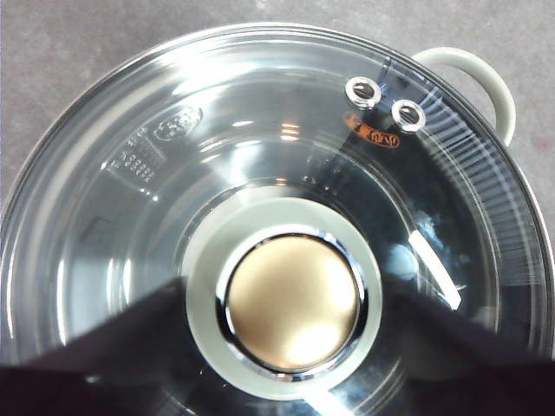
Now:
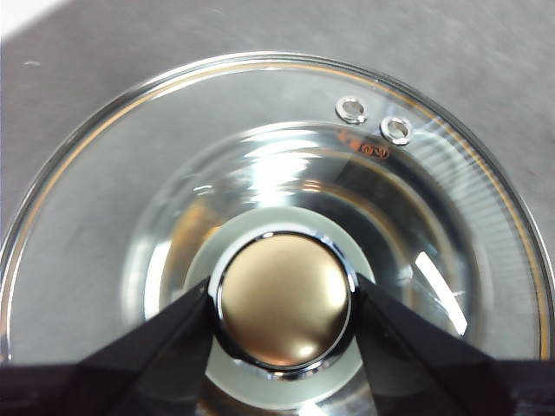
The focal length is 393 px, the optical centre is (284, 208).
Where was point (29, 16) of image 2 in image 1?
out of view
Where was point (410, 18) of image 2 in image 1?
out of view
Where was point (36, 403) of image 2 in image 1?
on the gripper
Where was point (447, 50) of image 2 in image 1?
out of view
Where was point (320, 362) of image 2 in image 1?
moved
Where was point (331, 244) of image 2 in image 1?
moved
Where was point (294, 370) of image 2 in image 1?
moved
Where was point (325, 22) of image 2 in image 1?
out of view
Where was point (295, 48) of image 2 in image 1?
out of view
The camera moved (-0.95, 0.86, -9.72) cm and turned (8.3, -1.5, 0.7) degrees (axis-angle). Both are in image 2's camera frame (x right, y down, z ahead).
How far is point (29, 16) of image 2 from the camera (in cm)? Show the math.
In image 1: out of view, so can't triangulate
Depth by eye ≈ 47.1 cm
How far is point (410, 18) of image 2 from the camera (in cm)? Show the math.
In image 1: out of view, so can't triangulate
Depth by eye ≈ 50.1 cm
